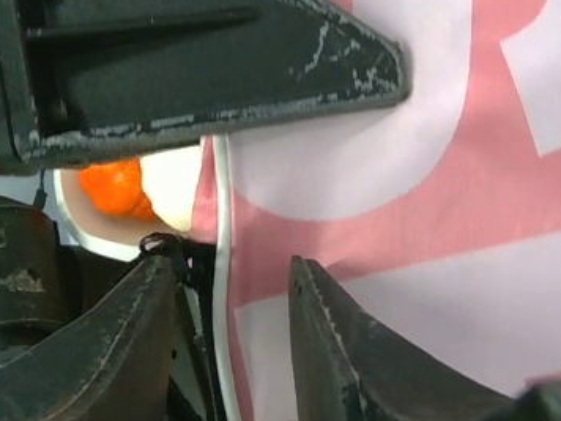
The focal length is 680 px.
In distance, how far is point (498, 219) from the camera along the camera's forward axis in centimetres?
16.2

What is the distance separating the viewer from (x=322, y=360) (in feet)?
0.330

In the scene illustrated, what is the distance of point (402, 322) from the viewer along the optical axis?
163mm

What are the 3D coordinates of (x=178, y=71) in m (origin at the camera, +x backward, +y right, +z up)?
(-0.146, -0.022, 0.030)

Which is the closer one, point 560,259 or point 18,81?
point 18,81

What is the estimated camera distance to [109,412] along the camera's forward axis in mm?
78

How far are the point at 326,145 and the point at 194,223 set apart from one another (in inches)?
1.49

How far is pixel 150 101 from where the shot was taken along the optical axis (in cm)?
14.4

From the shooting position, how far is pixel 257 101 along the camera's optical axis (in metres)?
0.151

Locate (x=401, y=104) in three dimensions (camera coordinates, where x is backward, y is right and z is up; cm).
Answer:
(-16.6, 2.9, 2.6)

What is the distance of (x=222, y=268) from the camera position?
160mm

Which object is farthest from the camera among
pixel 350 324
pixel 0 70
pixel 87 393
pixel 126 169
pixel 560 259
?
pixel 126 169

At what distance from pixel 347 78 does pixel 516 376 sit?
7.8 centimetres

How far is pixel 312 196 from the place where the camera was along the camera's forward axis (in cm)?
16.5

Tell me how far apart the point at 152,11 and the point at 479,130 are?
0.265 ft

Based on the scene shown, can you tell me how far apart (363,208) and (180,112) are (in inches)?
1.98

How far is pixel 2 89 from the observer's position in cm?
12.7

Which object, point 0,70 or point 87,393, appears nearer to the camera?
point 87,393

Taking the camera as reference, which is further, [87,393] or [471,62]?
[471,62]

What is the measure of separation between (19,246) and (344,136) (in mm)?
246

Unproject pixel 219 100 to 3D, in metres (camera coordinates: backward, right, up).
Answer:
(-0.148, -0.014, 0.024)

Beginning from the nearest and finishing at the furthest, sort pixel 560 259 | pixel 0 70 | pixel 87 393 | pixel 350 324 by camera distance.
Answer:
pixel 87 393
pixel 350 324
pixel 0 70
pixel 560 259
